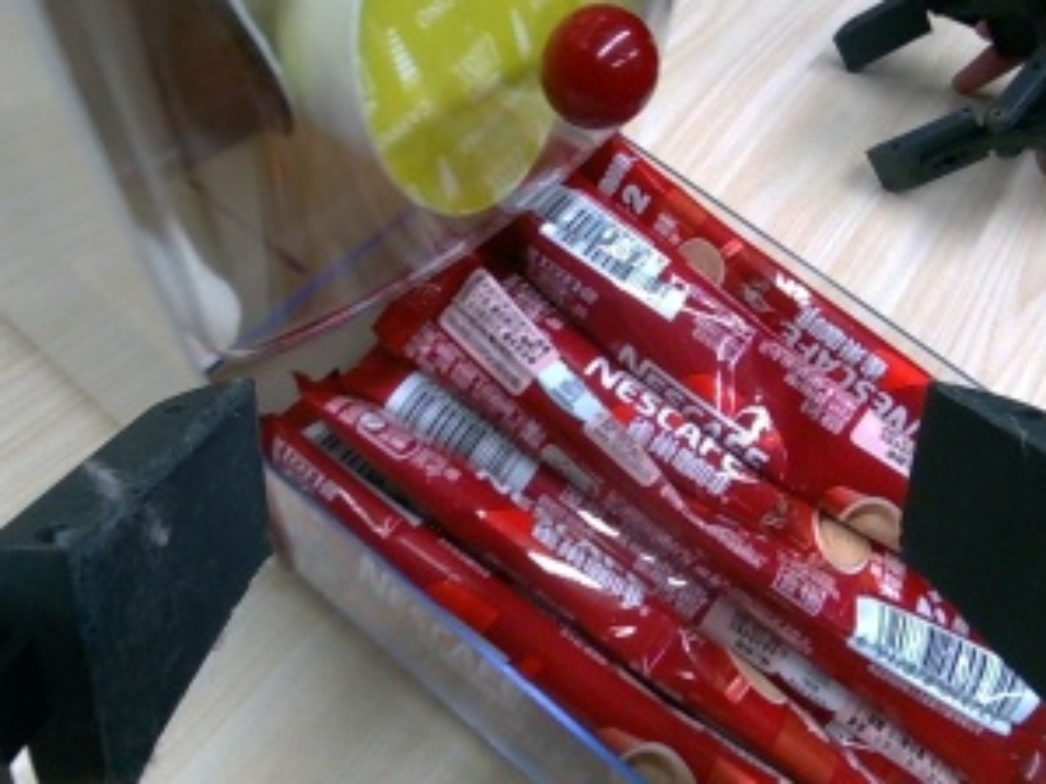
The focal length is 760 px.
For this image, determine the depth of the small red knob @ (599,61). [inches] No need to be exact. About 4 in.
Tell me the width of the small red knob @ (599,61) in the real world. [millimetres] 17 mm
